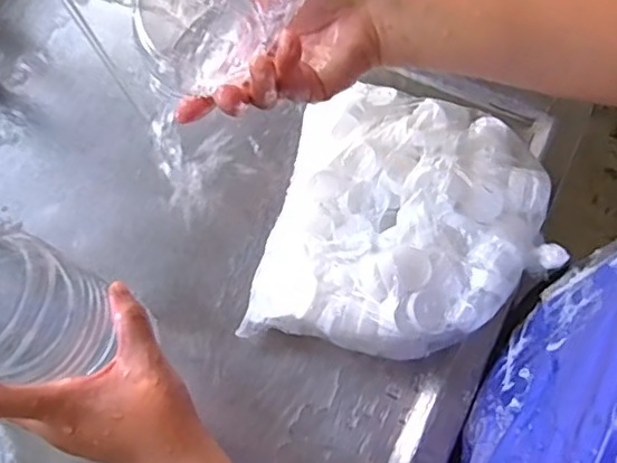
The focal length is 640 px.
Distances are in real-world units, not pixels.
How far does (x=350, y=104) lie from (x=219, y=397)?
9.82 inches

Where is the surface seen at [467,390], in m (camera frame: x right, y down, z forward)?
(0.117, 0.117, 0.473)

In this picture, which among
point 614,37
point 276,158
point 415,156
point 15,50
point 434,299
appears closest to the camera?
point 614,37

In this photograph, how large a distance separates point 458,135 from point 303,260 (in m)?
0.148

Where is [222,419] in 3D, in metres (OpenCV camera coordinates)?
(-0.065, 0.144, 0.490)

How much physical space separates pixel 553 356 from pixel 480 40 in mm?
183

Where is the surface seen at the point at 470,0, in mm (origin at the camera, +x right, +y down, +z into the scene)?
(94, -134, 372)

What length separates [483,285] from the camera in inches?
17.23

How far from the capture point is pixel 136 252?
524mm

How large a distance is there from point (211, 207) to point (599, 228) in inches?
41.62

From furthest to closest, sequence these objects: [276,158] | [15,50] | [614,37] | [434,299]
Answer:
[15,50] > [276,158] > [434,299] > [614,37]

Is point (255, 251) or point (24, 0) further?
point (24, 0)

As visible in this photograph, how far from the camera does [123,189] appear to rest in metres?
0.548

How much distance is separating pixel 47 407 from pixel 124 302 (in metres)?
0.073

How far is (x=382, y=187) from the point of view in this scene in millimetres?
481

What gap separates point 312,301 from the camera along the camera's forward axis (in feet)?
1.484

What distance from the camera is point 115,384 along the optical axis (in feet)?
1.206

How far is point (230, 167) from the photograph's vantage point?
0.545m

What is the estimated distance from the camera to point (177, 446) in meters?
0.365

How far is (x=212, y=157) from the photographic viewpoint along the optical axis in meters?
0.545

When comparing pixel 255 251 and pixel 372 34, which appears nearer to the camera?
pixel 372 34

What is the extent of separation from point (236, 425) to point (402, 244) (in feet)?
0.615

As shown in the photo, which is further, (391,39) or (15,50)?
(15,50)
